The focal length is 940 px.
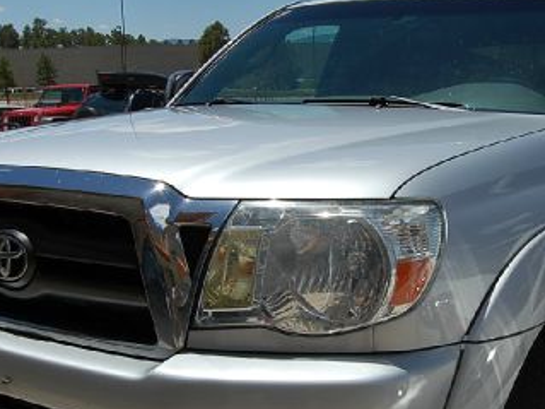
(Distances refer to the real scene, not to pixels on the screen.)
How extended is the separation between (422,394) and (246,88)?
2.13 metres

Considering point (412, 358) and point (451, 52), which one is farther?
point (451, 52)

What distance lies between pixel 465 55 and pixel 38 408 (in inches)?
75.4

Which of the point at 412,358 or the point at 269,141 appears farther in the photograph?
the point at 269,141

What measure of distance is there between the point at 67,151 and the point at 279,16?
202 centimetres

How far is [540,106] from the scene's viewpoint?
118 inches

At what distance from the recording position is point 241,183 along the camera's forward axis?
2070mm

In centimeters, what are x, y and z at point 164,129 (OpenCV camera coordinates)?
(-31, -22, 280)

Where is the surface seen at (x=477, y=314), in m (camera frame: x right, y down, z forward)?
(0.44, 0.23, 2.01)

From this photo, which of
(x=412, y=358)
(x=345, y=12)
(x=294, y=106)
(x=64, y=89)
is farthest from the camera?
(x=64, y=89)

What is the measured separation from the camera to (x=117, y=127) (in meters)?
2.86

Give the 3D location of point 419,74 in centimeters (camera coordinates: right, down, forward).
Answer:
(52, -46, 333)

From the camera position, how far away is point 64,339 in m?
2.19

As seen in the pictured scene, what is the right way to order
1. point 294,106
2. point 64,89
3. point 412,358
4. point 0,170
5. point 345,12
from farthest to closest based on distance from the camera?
point 64,89 > point 345,12 > point 294,106 > point 0,170 > point 412,358

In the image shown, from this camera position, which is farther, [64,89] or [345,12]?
[64,89]

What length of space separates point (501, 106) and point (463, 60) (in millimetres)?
321

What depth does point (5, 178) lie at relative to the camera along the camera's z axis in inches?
91.8

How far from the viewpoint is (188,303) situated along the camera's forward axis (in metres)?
2.01

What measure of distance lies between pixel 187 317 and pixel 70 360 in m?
0.30

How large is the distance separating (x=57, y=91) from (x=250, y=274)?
23411 millimetres

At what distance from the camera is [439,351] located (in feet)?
6.34

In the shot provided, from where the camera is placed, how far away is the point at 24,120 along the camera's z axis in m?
21.8

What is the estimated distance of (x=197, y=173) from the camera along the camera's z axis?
213cm
